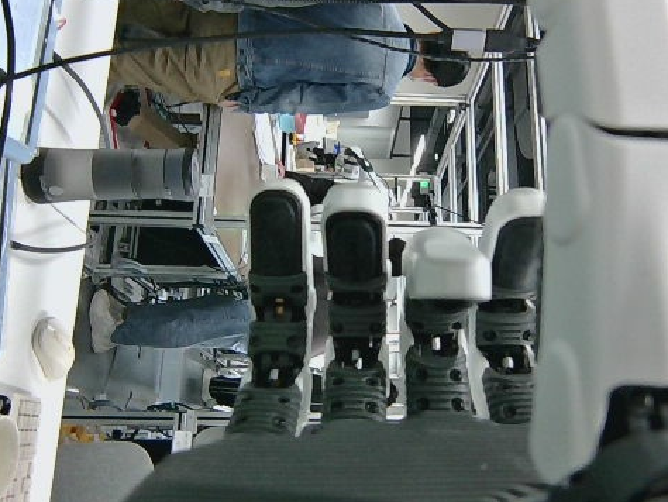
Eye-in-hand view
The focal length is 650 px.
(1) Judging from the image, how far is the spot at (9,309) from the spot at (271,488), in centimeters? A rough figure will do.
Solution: ~90 cm
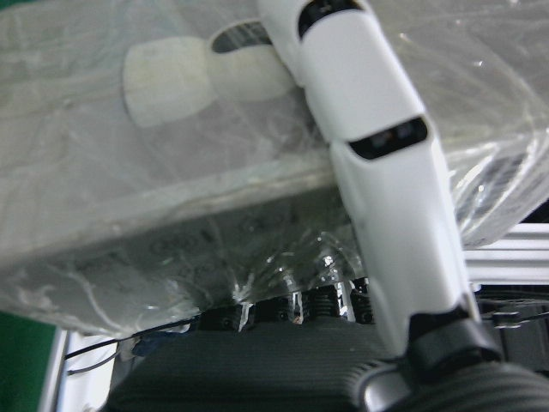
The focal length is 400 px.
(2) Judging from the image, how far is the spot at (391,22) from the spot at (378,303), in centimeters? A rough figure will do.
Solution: ~9 cm
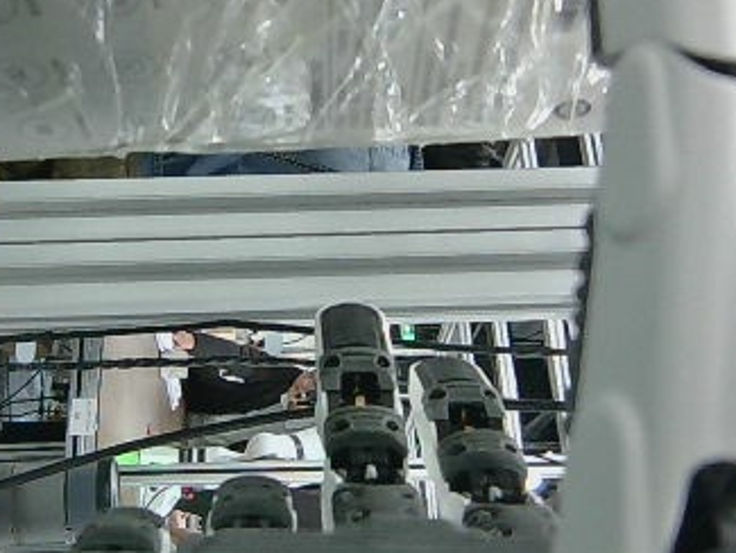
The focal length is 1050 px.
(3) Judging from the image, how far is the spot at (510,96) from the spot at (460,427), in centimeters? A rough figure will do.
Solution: ~9 cm
